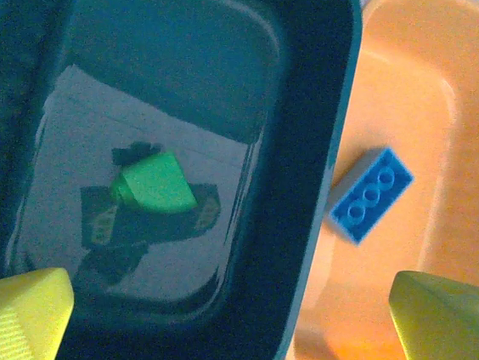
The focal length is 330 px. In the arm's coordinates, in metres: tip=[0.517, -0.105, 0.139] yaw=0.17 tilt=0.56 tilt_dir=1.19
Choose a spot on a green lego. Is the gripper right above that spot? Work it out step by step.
Green lego: at (153, 185)
Going straight down, the gripper lands at: (170, 221)
Error right in the image ≈ -0.013 m
Error up in the image ≈ 0.024 m
Image right, in the arm's axes = (cos(yaw), sin(yaw)) = (cos(0.17), sin(0.17)) = (0.986, 0.169)
Image up, in the arm's axes = (-sin(yaw), cos(yaw)) = (-0.169, 0.986)
Move = error right × image right + error up × image up = -0.013 × (0.986, 0.169) + 0.024 × (-0.169, 0.986) = (-0.017, 0.021) m
New position = tip + move = (0.517, -0.105) + (-0.017, 0.021) = (0.500, -0.084) m
Length of the move = √((-0.017)² + 0.021²) = 0.027 m
Lined up (within 0.02 m)? 0.027 ≥ 0.02, so no
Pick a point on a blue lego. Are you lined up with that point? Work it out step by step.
Blue lego: at (371, 193)
Going straight down, the gripper lands at: (170, 221)
Error right in the image ≈ 0.133 m
Error up in the image ≈ 0.016 m
Image right, in the arm's axes = (cos(yaw), sin(yaw)) = (cos(0.17), sin(0.17)) = (0.986, 0.169)
Image up, in the arm's axes = (-sin(yaw), cos(yaw)) = (-0.169, 0.986)
Move = error right × image right + error up × image up = 0.133 × (0.986, 0.169) + 0.016 × (-0.169, 0.986) = (0.128, 0.038) m
New position = tip + move = (0.517, -0.105) + (0.128, 0.038) = (0.645, -0.067) m
Length of the move = √(0.128² + 0.038²) = 0.134 m
Lined up (within 0.02 m)? 0.134 ≥ 0.02, so no
